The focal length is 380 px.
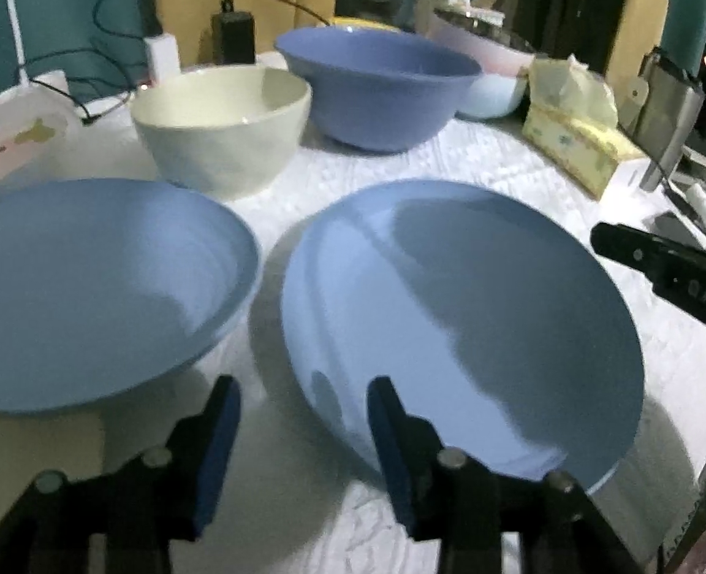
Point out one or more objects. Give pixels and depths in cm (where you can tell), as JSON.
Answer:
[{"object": "small pink dish", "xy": [3, 156], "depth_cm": 20.2}, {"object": "cream bowl", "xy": [223, 125]}, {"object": "darker blue plate", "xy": [70, 297], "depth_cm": 15.9}, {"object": "large light blue plate", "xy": [456, 327]}, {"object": "big blue bowl", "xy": [377, 88], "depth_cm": 21.6}]

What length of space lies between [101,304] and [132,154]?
0.174 m

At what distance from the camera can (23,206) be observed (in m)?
0.160

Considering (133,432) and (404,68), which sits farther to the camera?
(404,68)

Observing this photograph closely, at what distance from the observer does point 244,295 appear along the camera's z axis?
14.5 cm

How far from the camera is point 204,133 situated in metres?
0.176

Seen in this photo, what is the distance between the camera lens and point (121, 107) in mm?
330

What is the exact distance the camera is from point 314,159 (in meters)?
0.281

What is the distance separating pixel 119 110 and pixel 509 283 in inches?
16.33

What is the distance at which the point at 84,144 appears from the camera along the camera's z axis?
277 mm

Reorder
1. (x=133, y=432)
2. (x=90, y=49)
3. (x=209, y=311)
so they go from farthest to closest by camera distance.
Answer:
(x=90, y=49) > (x=209, y=311) > (x=133, y=432)

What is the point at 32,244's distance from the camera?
0.159 m

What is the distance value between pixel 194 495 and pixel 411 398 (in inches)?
4.12

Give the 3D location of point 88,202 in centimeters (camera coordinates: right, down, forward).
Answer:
(-16.7, -5.6, 19.3)

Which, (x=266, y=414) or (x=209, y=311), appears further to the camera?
(x=209, y=311)

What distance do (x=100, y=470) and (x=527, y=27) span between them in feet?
4.285

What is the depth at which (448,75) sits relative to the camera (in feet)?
0.964

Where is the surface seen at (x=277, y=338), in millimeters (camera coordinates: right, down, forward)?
(-35, 24, 174)
